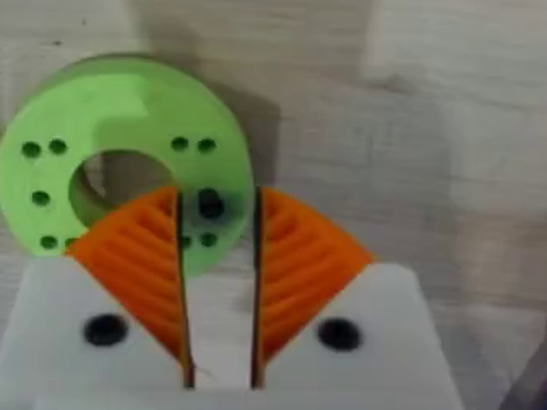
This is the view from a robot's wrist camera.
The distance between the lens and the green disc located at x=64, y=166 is 190 millimeters.
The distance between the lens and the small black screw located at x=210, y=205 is 212 millimeters.
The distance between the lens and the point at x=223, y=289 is 252 millimeters.
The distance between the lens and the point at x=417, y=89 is 210 millimeters.
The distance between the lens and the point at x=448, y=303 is 269 millimeters.
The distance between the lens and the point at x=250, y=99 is 205 millimeters.
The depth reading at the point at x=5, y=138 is 183 millimeters.
